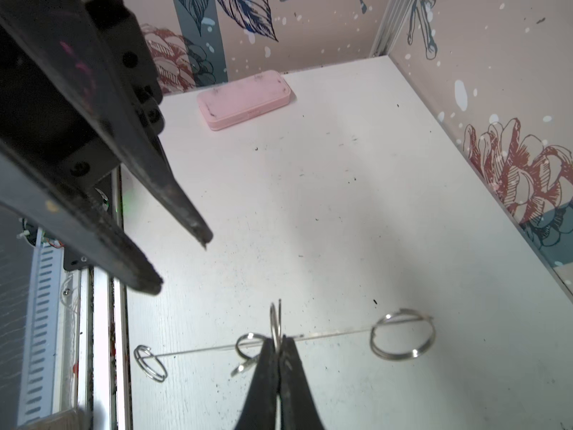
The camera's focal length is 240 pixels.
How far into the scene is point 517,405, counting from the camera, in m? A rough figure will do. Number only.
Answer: 0.36
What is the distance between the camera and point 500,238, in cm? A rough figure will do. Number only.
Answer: 47
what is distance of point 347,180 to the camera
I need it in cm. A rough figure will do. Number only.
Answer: 50
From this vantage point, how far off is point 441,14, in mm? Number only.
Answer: 550
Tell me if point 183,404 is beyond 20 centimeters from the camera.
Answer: Yes
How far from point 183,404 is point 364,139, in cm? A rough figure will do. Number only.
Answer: 55
